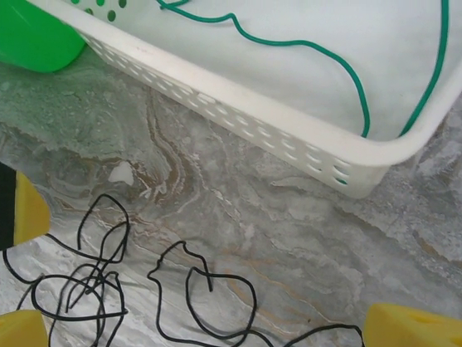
To push the green basket seen at (5, 31) off the nearer of the photo's left and right edges, which side of it do I poke, left or right?
(A) right
(B) left
A
Sharing only one half of the picture, right or left, which half would mostly show the green basket seen at (5, 31)?
(A) right
(B) left
B
